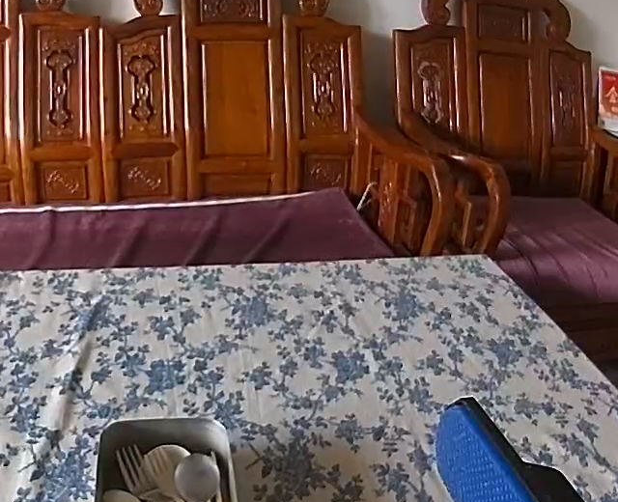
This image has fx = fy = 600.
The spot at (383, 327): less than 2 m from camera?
yes
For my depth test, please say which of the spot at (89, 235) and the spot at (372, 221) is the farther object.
the spot at (372, 221)
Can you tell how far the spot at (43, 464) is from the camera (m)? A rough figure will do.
0.5 m
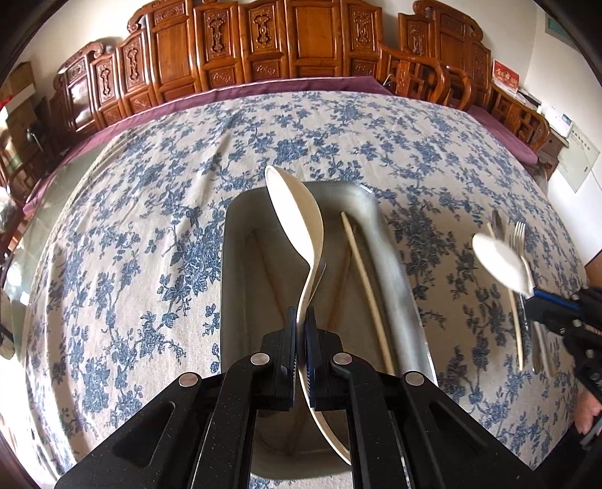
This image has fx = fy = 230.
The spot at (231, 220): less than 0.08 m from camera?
no
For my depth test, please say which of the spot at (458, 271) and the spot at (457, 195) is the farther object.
the spot at (457, 195)
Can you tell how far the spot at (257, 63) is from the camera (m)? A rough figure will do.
0.8 m
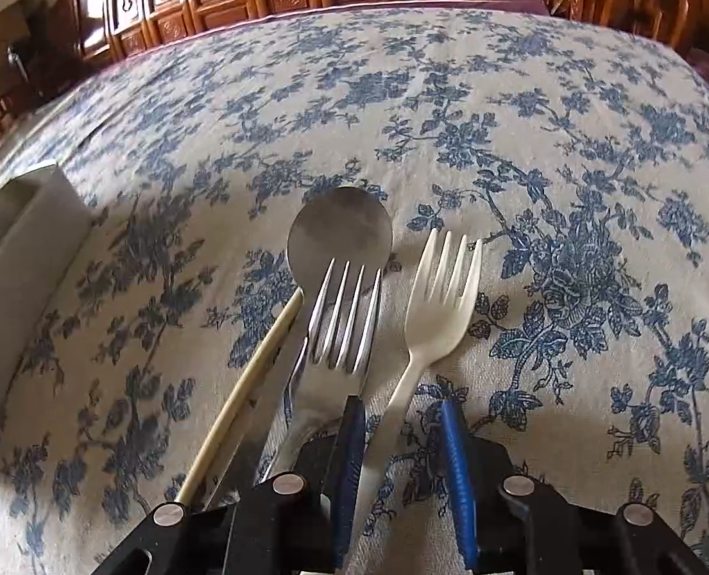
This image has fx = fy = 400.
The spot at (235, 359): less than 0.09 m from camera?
no
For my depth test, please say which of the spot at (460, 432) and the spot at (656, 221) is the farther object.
the spot at (656, 221)
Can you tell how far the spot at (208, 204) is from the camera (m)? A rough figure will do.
0.2 m
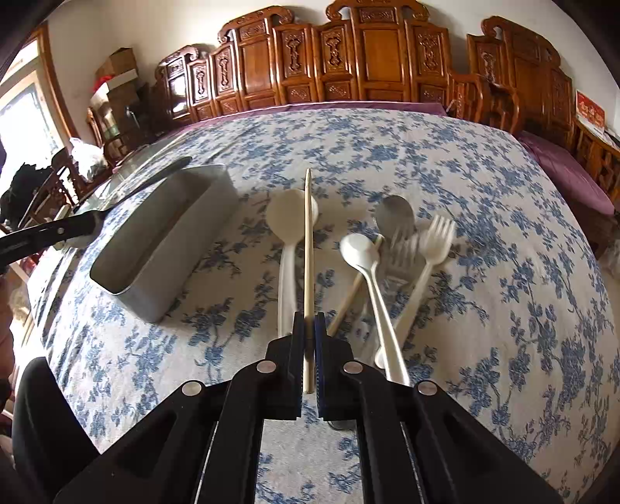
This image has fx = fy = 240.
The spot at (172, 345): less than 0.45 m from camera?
yes
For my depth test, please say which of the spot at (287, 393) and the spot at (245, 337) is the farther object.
the spot at (245, 337)
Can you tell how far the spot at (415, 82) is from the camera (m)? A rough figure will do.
0.8 m
